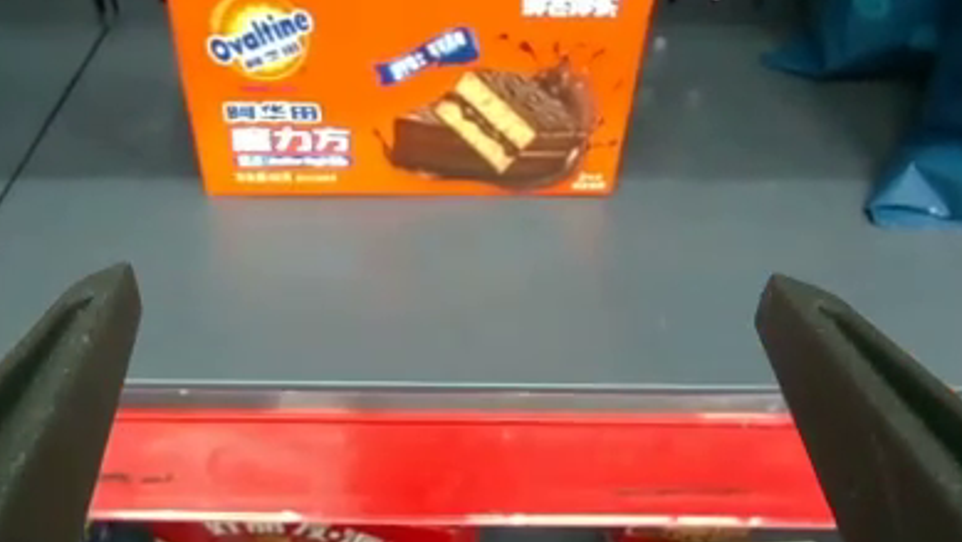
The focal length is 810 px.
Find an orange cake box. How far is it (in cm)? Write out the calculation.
Position in the image: (409, 55)
Edges: (179, 58), (641, 58)
Apparent size = 641 - 179 = 462 px
Actual size ≈ 18.1 cm
Distance = focal length × actual size / apparent size = 810 × 18.1 / 462 = 31.7 cm
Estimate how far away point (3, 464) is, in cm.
8.4
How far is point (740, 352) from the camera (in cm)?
27.6
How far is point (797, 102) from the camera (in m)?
0.401
